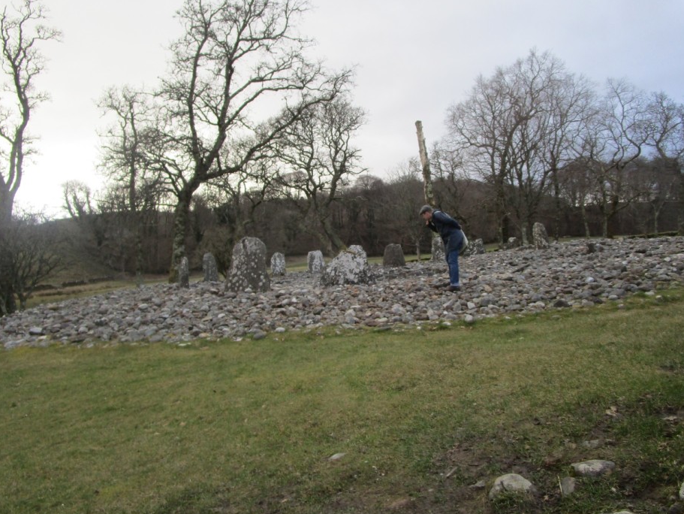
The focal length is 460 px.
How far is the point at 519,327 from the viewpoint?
6.20 metres

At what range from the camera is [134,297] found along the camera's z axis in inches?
530

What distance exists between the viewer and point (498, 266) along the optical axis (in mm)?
13287

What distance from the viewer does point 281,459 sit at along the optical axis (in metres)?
3.33

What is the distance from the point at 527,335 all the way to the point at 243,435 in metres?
3.64

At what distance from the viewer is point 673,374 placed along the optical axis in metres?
3.28

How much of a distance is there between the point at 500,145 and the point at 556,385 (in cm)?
2676

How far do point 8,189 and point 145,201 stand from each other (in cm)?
633

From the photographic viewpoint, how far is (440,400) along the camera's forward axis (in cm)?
383

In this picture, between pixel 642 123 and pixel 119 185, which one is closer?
pixel 119 185

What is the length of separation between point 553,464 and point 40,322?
11.1m

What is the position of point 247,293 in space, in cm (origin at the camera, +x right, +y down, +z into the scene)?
(-236, 90, 1171)

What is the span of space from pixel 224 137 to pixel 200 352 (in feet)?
47.3

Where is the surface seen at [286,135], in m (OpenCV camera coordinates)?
(-2.68, -5.87, 22.39)

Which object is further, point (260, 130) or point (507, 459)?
point (260, 130)

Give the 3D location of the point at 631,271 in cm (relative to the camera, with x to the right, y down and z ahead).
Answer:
(545, 27, 859)

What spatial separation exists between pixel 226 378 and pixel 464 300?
4.36 m

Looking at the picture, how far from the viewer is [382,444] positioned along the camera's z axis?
3.26m

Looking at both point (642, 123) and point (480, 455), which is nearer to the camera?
point (480, 455)

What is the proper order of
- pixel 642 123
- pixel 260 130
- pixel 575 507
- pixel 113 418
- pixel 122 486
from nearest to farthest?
pixel 575 507, pixel 122 486, pixel 113 418, pixel 260 130, pixel 642 123

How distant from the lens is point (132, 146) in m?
19.8

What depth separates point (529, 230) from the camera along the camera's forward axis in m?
41.4

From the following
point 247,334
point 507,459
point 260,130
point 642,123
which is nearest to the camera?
point 507,459
